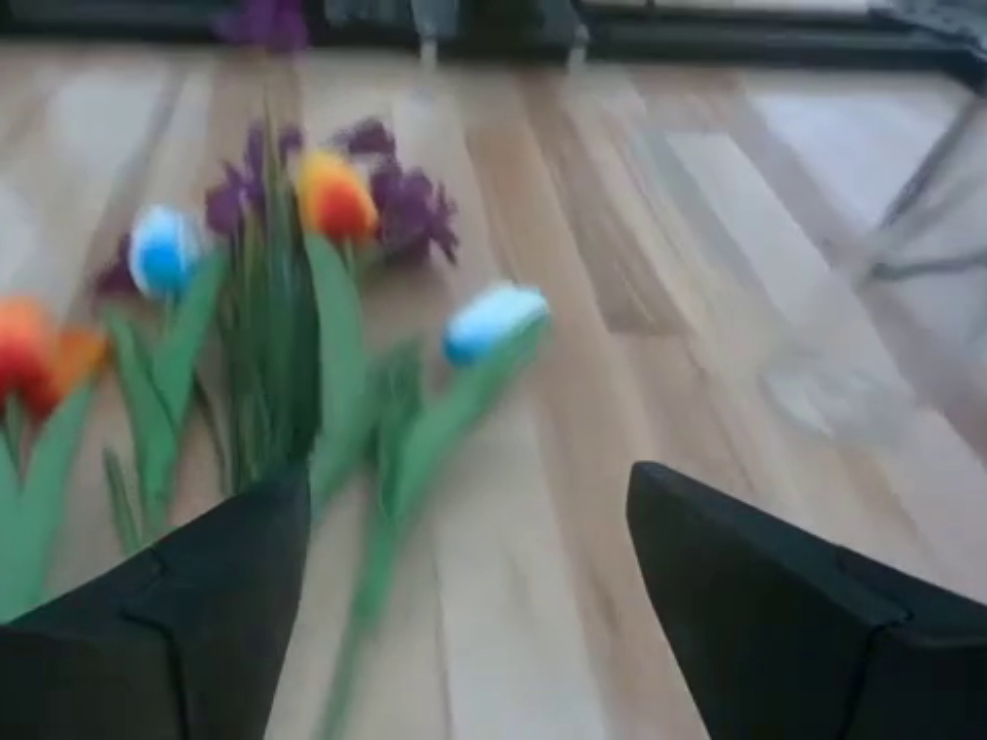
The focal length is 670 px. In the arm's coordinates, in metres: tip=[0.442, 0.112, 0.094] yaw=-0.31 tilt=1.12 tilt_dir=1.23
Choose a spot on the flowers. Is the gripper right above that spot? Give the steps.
Flowers: at (262, 327)
Going straight down, the gripper lands at: (418, 704)
Offset right in the image ≈ -0.060 m
Offset up in the image ≈ 0.122 m
Image right, in the arm's axes = (cos(yaw), sin(yaw)) = (cos(-0.31), sin(-0.31)) = (0.952, -0.305)
Image up, in the arm's axes = (-sin(yaw), cos(yaw)) = (0.305, 0.952)
Move = offset right × image right + offset up × image up = -0.060 × (0.952, -0.305) + 0.122 × (0.305, 0.952) = (-0.020, 0.134) m
Goal = tip + move = (0.442, 0.112) + (-0.020, 0.134) = (0.422, 0.246) m
Length of the move = √((-0.020)² + 0.134²) = 0.135 m
Lined up (within 0.02 m)? 0.135 ≥ 0.02, so no
